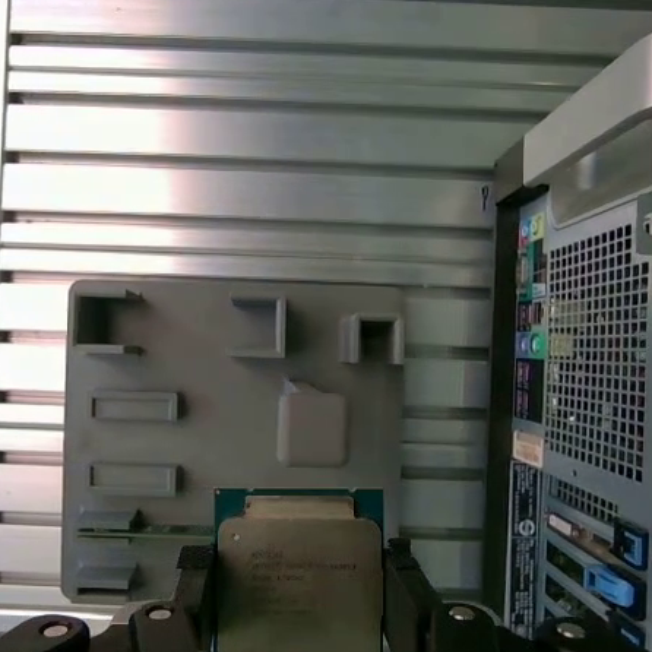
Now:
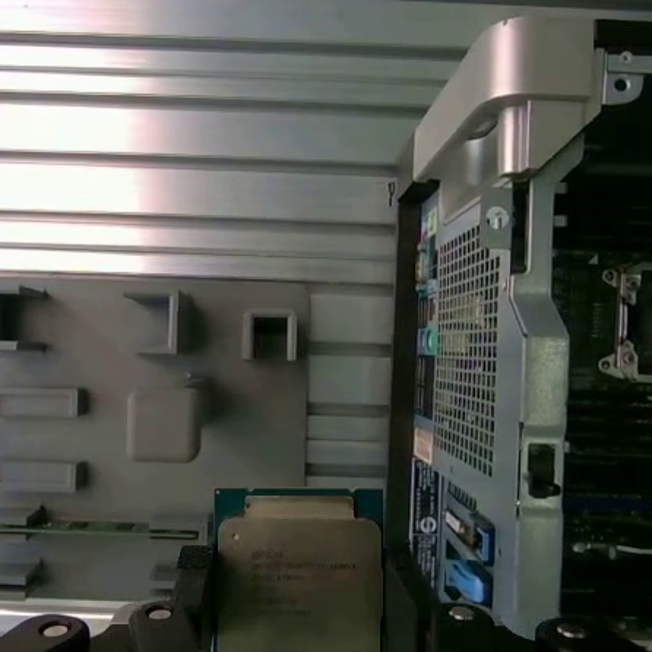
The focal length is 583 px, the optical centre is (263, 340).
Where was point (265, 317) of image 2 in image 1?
[371, 321]
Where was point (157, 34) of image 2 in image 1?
[248, 37]
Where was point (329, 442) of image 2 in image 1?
[426, 445]
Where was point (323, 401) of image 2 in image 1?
[419, 404]
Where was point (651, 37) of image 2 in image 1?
out of view
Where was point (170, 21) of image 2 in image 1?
[263, 24]
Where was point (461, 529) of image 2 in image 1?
[573, 533]
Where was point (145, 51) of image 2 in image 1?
[238, 54]
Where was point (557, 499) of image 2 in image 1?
out of view
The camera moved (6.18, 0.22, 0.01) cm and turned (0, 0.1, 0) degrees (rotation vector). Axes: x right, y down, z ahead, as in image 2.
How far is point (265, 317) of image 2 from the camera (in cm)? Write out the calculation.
Same point in image 1: (371, 321)
Lens distortion: small
With the camera's turn undone = (371, 321) rotated by (0, -0.1, 0) degrees = (370, 321)
Disparity in x = 370 - 265 = 105 px
Pixels from centre = 370 - 263 = 107 px
Depth = (focal length · move right - pixels from centre · move ahead) / disparity = (583 · 6.18 - 107 · 0.01) / 105 = (3602.94 - 1.07) / 105 = 3601.87 / 105 = 34.3 cm
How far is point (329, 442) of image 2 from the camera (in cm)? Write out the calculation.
Same point in image 1: (426, 445)
Lens distortion: small
With the camera's turn undone = (426, 445) rotated by (0, -0.1, 0) degrees = (425, 445)
Disparity in x = 425 - 329 = 96 px
Pixels from centre = 425 - 263 = 162 px
Depth = (focal length · move right - pixels from centre · move ahead) / disparity = (583 · 6.18 - 162 · 0.01) / 96 = (3602.94 - 1.62) / 96 = 3601.32 / 96 = 37.5 cm
